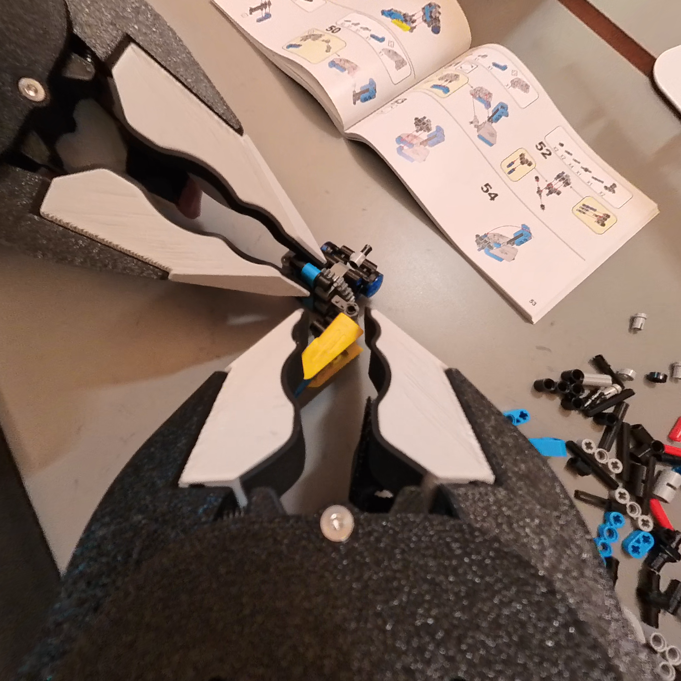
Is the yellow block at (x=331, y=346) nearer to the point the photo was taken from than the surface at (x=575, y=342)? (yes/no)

yes

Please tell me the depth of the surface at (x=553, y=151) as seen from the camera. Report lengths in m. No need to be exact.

About 0.20 metres from the camera.

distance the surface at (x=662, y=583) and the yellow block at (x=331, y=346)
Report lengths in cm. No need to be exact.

Roughly 21 centimetres.

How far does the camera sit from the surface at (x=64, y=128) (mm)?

102 millimetres.

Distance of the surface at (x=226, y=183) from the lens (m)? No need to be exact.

About 0.12 metres from the camera.

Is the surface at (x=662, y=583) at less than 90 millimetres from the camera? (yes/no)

no

